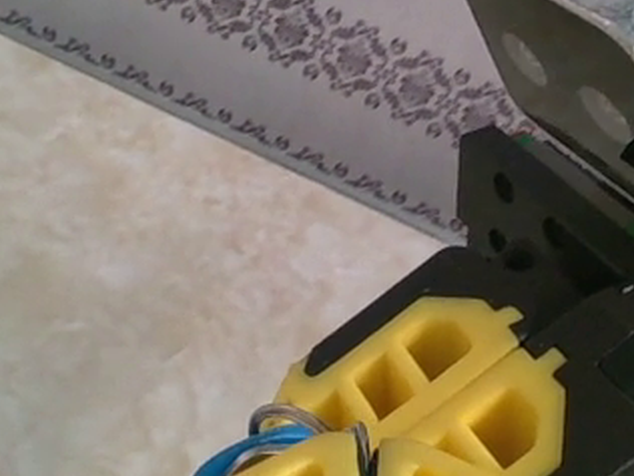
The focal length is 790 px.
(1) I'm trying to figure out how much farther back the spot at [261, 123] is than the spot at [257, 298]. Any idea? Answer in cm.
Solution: 21.0 centimetres more distance.
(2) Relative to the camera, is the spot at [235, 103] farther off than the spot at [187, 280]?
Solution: Yes
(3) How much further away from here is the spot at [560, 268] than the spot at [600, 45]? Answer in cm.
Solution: It's 5.1 centimetres deeper.
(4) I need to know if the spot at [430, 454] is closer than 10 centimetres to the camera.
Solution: Yes
